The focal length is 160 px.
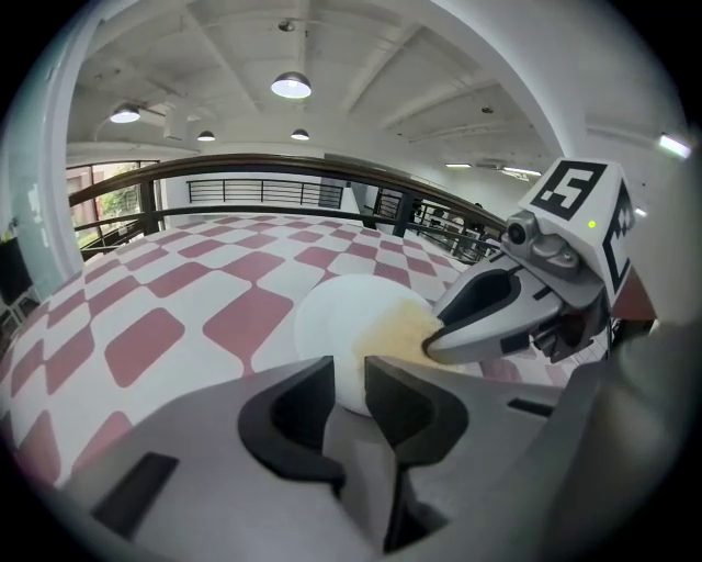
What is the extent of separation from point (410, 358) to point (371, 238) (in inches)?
15.54

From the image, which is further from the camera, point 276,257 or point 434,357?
point 276,257

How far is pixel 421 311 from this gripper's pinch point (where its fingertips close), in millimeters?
60

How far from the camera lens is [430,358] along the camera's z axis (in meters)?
0.114

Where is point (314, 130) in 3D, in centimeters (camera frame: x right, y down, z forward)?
(-103.9, -455.4, 404.3)

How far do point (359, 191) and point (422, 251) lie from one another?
605.2 centimetres

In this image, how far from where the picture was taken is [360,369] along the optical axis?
0.121 m

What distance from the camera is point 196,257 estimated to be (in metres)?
0.221

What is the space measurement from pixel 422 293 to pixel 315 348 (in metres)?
0.188

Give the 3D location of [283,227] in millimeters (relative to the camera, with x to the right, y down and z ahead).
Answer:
(-174, -134, 420)

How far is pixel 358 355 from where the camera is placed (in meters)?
0.128

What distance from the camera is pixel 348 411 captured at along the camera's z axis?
0.095 meters

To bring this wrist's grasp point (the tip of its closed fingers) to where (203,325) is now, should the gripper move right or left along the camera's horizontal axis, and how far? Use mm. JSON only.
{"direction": "left", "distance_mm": 146}

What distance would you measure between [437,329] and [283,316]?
142mm

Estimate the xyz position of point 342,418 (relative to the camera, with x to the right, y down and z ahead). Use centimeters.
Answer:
(-0.3, 9.3, 8.9)

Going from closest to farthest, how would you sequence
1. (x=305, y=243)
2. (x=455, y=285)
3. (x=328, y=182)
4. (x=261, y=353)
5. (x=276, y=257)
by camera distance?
(x=261, y=353)
(x=455, y=285)
(x=276, y=257)
(x=305, y=243)
(x=328, y=182)

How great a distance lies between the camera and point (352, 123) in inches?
160.18

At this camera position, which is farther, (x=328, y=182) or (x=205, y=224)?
(x=328, y=182)

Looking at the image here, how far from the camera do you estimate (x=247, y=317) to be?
147 millimetres

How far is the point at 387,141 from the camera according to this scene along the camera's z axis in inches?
178.85

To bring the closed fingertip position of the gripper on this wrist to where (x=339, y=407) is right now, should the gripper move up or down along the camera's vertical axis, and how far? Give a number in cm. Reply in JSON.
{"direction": "down", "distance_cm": 3.6}

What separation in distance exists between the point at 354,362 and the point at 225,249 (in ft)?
0.963

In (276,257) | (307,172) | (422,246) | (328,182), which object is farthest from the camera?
(328,182)

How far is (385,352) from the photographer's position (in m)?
0.115

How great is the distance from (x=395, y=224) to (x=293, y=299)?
80.6cm

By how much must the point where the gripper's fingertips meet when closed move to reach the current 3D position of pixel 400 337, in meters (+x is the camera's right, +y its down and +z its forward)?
(0.033, -0.007, 0.009)
